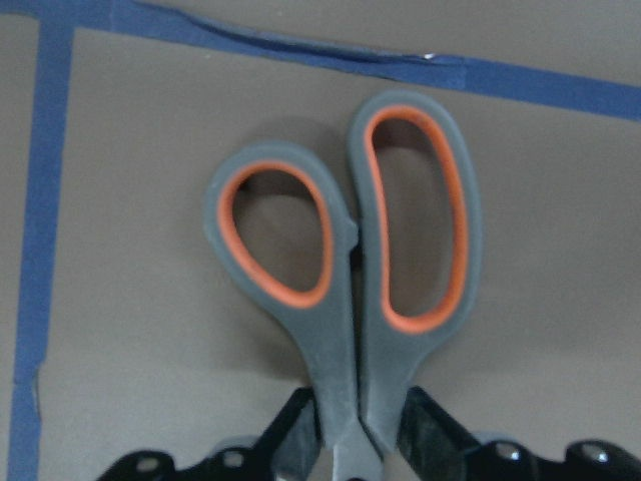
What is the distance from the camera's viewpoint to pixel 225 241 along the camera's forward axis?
0.448 ft

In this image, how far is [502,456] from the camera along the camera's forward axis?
0.099 m

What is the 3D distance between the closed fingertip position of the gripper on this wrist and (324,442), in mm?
24

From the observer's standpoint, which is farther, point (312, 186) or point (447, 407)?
point (447, 407)

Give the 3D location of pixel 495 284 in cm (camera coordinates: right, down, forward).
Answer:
(5.5, 1.3, 14.8)

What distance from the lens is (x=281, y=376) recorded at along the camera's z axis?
151 millimetres

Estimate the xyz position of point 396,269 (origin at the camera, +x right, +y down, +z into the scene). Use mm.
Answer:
(23, 8, 143)

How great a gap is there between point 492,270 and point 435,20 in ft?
0.254

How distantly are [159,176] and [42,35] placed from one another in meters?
0.052

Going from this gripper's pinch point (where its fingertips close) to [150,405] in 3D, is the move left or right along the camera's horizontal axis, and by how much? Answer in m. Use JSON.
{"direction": "left", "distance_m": 0.068}

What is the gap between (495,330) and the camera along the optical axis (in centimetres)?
15.0

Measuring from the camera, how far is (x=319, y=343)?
0.440ft

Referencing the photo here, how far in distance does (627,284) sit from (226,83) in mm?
141

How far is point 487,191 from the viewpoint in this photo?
5.66 inches

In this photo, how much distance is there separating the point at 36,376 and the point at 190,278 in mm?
60

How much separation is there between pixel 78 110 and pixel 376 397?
4.77 inches

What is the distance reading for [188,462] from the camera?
4.14 inches

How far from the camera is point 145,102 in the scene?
13.7 centimetres

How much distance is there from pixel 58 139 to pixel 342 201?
86 mm

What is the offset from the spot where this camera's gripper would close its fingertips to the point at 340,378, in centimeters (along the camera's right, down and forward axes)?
(-0.7, -1.9, -2.7)

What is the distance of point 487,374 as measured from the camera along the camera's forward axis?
153 millimetres

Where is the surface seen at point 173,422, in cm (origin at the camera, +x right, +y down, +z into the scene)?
(-4.8, 5.9, 15.2)
